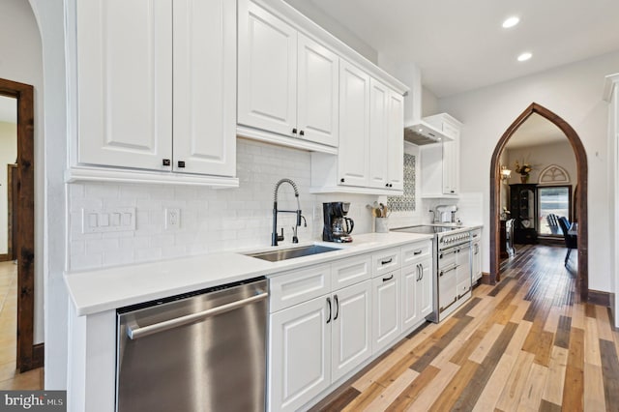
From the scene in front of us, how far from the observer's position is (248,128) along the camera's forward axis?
5.69ft

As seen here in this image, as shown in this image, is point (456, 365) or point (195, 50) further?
point (456, 365)

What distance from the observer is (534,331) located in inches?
110

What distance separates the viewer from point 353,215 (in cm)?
304

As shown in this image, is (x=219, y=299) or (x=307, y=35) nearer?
(x=219, y=299)

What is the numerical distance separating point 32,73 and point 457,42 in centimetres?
408

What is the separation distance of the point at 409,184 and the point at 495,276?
2007mm

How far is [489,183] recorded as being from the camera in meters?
4.42

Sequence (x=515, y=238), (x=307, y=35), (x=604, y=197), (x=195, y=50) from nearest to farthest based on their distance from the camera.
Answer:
(x=195, y=50) → (x=307, y=35) → (x=604, y=197) → (x=515, y=238)

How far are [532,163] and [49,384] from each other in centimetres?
1106

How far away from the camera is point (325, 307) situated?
5.78 ft

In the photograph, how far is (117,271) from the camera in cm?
138

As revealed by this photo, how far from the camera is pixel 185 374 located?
1.14 m

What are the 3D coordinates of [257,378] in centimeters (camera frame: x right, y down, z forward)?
(-26, 86, 141)

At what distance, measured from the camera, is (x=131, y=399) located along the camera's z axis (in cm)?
101

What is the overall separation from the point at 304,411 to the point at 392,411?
21.1 inches

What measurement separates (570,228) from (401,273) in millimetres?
5676

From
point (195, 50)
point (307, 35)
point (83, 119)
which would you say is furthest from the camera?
point (307, 35)

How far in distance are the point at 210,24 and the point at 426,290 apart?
2.86 metres

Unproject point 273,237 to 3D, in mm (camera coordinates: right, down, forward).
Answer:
(-276, 239, 2158)

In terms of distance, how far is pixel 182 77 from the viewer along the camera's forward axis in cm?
144

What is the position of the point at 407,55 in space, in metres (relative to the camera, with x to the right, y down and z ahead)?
(1.24, -1.90, 3.58)

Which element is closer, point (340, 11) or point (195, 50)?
point (195, 50)
